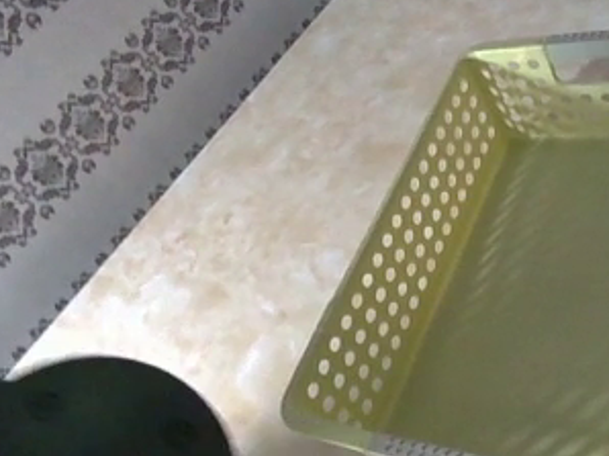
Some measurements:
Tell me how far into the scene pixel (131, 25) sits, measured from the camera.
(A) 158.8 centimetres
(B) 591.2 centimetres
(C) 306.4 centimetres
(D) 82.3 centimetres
D
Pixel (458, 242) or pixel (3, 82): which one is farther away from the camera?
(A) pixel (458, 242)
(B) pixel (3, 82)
B
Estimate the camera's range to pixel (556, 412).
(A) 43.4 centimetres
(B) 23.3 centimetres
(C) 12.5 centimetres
A
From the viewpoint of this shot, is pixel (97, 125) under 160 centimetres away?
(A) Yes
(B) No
A
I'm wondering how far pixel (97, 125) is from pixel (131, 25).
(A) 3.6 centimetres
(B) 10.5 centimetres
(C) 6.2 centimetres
B
